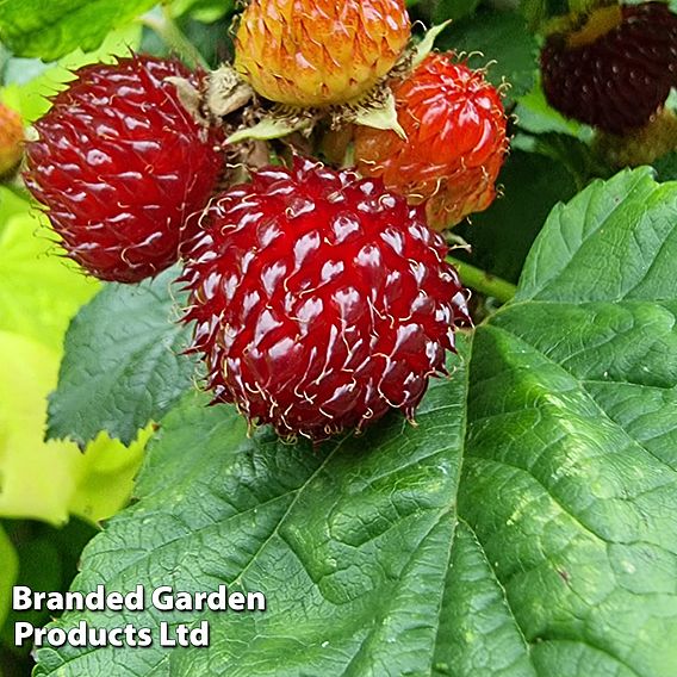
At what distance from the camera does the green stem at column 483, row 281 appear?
The distance between the lens and the green stem at column 483, row 281 is 6 inches.
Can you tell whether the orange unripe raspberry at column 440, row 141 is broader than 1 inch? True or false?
False.
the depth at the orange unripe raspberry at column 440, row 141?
The orange unripe raspberry at column 440, row 141 appears at a camera distance of 5 inches.
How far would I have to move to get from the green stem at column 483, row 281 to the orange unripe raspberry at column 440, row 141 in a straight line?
Between the green stem at column 483, row 281 and the orange unripe raspberry at column 440, row 141, the distance is 1 inch.
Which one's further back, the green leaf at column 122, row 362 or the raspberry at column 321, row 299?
Given the green leaf at column 122, row 362 and the raspberry at column 321, row 299, the farther one from the lens is the green leaf.
